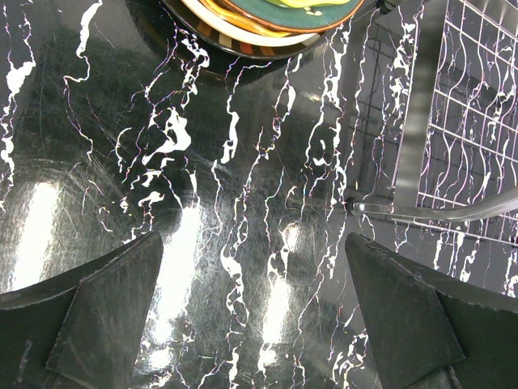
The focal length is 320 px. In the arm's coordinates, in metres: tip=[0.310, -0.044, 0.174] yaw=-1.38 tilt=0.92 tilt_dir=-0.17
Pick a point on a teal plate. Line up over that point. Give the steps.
Teal plate: pixel (316, 19)
Going straight down, the gripper lands at: (182, 213)
Error right in the picture ≈ 0.087 m
Error up in the picture ≈ 0.162 m
Picture right, in the arm's axes = (cos(yaw), sin(yaw)) = (cos(-1.38), sin(-1.38)) = (0.190, -0.982)
Picture up, in the arm's axes = (-sin(yaw), cos(yaw)) = (0.982, 0.190)
Move = error right × picture right + error up × picture up = 0.087 × (0.190, -0.982) + 0.162 × (0.982, 0.190) = (0.176, -0.055) m
Target = tip + move = (0.310, -0.044) + (0.176, -0.055) = (0.486, -0.099) m
Distance to move = √(0.176² + (-0.055)²) = 0.184 m
Lined up before the move (within 0.02 m)? 0.184 ≥ 0.02, so no
